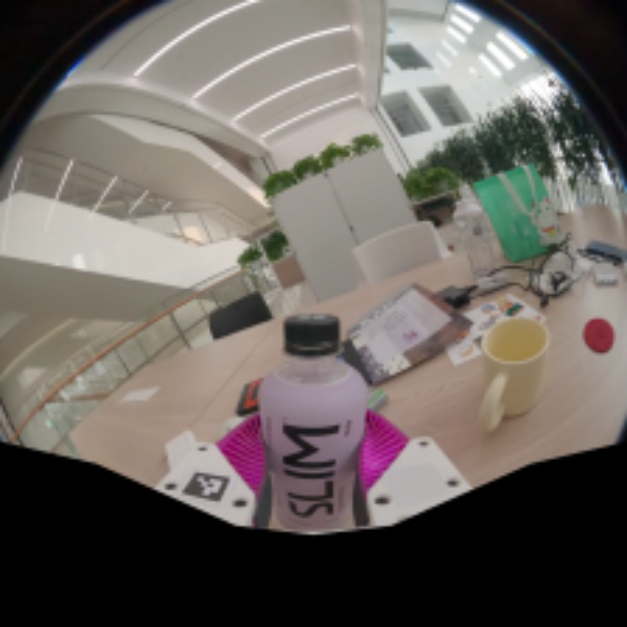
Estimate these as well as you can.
Query: Give a pixel on the table, and its distance along the optical axis in m.
Result: x=421, y=421, 0.27 metres
